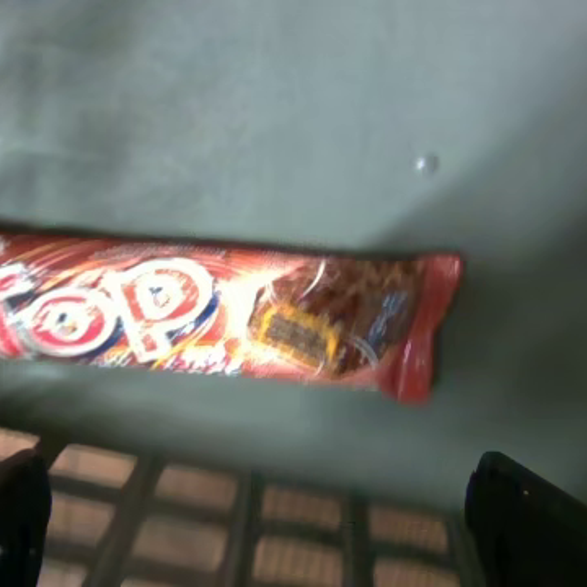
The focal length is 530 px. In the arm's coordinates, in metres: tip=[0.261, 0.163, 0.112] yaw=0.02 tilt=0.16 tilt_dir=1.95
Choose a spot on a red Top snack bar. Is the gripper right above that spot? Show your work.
Red Top snack bar: at (194, 318)
Spot straight below the gripper: (265, 330)
Error right in the image ≈ -0.023 m
Error up in the image ≈ 0.002 m
Image right, in the arm's axes = (cos(yaw), sin(yaw)) = (cos(0.02), sin(0.02)) = (1.000, 0.020)
Image up, in the arm's axes = (-sin(yaw), cos(yaw)) = (-0.020, 1.000)
Move = error right × image right + error up × image up = -0.023 × (1.000, 0.020) + 0.002 × (-0.020, 1.000) = (-0.023, 0.002) m
New position = tip + move = (0.261, 0.163) + (-0.023, 0.002) = (0.238, 0.165) m
Length of the move = √((-0.023)² + 0.002²) = 0.023 m
Lined up (within 0.02 m)? 0.023 ≥ 0.02, so no
